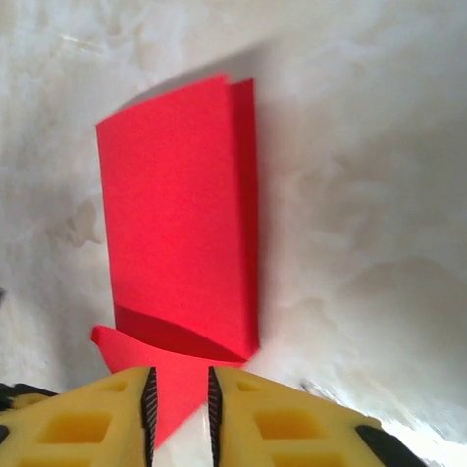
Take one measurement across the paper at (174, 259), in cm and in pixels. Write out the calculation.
Real size ≈ 14.5 cm
Opposite edges: (173, 92), (176, 428)
Apparent size = √((176 − 173)² + (428 − 92)²) = 336 px
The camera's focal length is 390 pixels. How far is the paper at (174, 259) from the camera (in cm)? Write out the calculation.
Depth = focal length × real size / apparent size = 390 × 14.5 / 336 = 16.8 cm
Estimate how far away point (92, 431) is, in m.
0.070
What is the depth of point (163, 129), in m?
0.156
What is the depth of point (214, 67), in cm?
14.7
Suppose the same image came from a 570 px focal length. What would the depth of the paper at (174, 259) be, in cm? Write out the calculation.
Depth = focal length × real size / apparent size = 570 × 14.5 / 336 = 24.6 cm
